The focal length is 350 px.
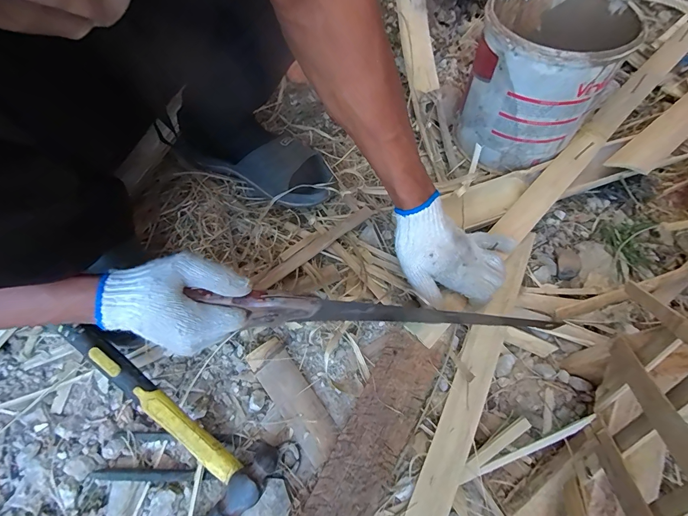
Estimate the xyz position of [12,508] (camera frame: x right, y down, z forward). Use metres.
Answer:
(-0.350, 0.265, 0.366)

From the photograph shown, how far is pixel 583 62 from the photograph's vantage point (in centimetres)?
37.5

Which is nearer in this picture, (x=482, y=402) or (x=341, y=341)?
(x=482, y=402)

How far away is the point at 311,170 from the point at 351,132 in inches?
7.01

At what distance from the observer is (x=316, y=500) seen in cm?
33.5

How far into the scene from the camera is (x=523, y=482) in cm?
37.0

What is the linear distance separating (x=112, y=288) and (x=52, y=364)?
8.70 inches

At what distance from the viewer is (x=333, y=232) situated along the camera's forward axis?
0.473 m

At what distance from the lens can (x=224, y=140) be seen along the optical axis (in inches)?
26.39

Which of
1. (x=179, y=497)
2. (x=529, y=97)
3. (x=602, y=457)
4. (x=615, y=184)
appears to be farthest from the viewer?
(x=615, y=184)

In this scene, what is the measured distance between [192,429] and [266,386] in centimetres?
8.8

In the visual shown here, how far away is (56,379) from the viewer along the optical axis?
0.421m

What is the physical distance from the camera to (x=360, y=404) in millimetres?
371

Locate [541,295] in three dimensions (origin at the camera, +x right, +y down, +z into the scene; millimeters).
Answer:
(256, 48, 449)

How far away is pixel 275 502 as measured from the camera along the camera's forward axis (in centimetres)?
36.4

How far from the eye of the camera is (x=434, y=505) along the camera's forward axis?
1.155 feet

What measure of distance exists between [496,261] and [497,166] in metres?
0.188

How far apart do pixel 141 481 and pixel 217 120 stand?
0.593 metres

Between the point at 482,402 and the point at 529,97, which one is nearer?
the point at 482,402

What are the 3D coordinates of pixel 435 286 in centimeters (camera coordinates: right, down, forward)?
(10.4, 3.3, 39.5)

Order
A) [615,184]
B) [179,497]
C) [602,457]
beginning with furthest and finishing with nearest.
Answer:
[615,184]
[179,497]
[602,457]

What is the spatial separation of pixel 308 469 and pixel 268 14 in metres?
0.726

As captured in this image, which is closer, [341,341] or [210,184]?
[341,341]
